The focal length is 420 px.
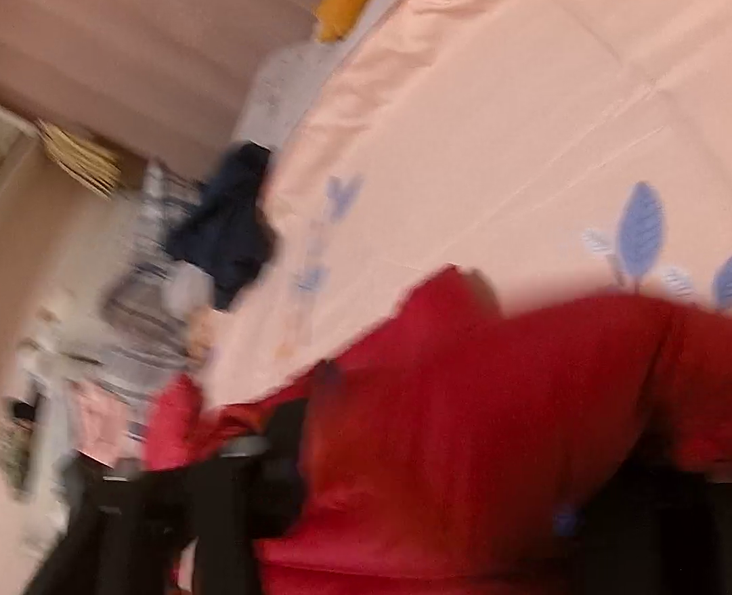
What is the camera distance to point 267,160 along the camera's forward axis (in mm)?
732

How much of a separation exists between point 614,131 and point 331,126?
16.32 inches

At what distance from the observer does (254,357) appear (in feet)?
1.928

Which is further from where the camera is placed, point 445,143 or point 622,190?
point 445,143

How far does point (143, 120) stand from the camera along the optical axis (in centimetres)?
137.8

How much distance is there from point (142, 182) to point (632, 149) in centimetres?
195.1

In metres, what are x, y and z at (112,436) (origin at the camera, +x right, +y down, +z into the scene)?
(-0.672, 0.371, 0.900)

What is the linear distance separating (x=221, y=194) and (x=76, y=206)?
1404 millimetres

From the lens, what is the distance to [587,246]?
0.568 ft

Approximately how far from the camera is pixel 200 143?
1.498 metres

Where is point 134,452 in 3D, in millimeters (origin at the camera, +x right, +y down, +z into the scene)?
(-597, 399, 887)

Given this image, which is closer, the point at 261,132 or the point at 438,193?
the point at 438,193

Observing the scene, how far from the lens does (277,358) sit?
50.4 cm

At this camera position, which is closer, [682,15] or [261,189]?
[682,15]

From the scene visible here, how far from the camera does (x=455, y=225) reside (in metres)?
0.274

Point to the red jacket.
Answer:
(490, 408)

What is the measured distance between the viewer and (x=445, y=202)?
29.4cm

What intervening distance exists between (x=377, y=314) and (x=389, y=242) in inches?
2.47
